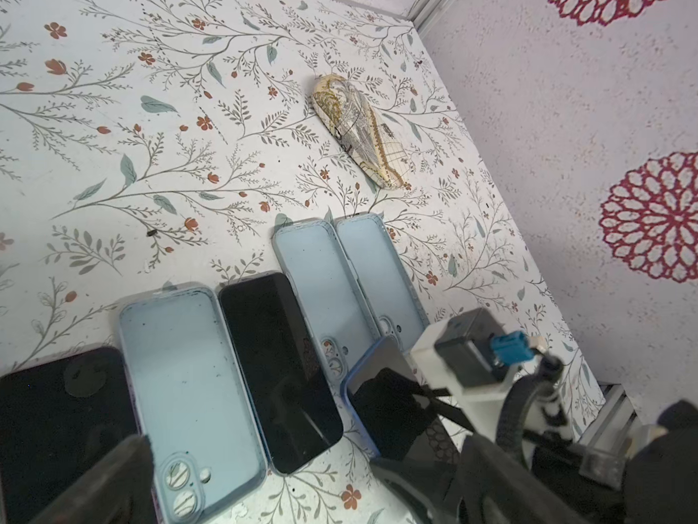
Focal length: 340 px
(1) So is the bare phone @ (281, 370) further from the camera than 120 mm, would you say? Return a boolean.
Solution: true
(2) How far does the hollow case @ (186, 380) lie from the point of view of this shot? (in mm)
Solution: 239
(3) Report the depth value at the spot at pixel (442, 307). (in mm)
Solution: 427
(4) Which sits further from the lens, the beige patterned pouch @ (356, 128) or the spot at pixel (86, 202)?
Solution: beige patterned pouch @ (356, 128)
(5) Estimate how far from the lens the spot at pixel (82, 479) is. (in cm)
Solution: 7.0
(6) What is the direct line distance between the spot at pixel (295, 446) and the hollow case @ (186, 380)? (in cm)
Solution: 9.7
